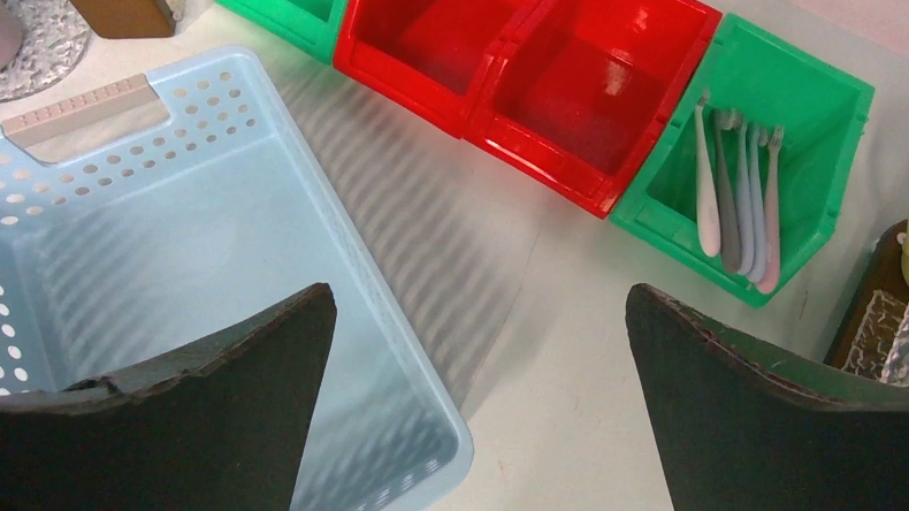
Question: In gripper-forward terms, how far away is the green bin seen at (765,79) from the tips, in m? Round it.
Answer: 0.26 m

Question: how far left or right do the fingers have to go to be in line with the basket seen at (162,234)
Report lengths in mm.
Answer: left: 222 mm

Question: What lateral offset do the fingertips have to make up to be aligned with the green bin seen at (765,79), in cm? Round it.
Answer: right: 22 cm

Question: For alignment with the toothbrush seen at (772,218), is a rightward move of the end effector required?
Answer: yes

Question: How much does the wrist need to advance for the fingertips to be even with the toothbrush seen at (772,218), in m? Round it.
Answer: 0.15 m

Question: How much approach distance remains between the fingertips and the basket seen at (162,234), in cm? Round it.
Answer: 14 cm

